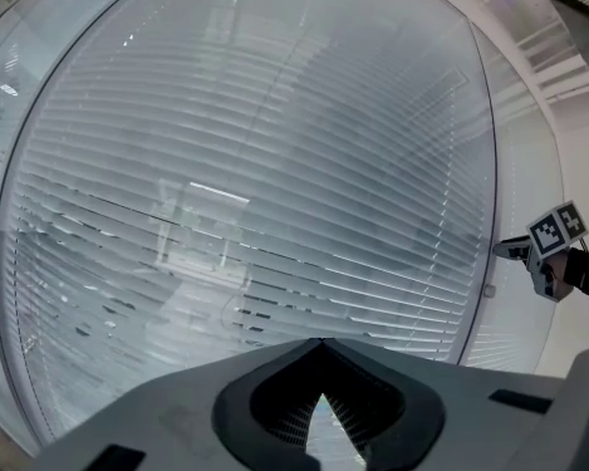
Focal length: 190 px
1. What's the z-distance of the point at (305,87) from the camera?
26.0 cm.
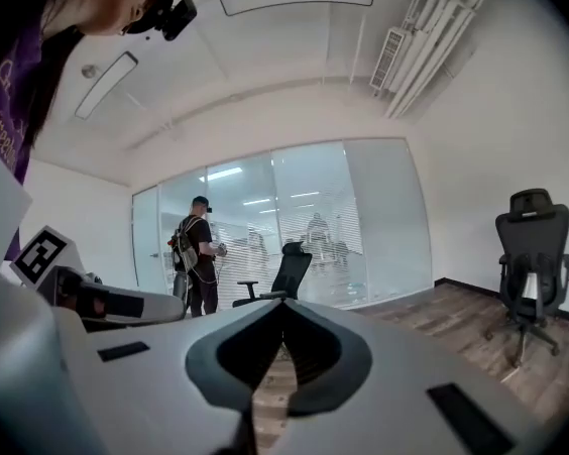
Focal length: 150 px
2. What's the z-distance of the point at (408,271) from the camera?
172.7 cm.
